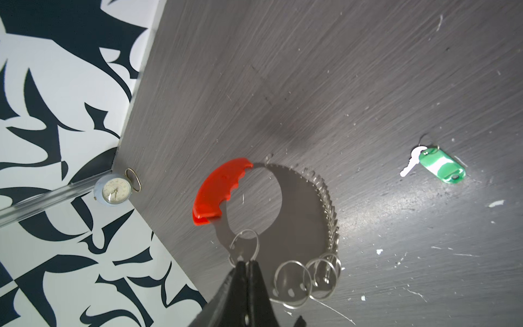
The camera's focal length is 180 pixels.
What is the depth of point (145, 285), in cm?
60.9
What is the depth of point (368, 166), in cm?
24.8
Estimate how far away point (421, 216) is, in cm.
23.9
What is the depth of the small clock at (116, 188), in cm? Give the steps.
Actual size ≈ 8.4 cm
Endpoints: (110, 174), (122, 202)
Size in the image = √((122 - 110)² + (202 - 174)²) = 30 px
Depth = focal length × actual size / size in the image = 180 × 8.4 / 30 = 50.4 cm
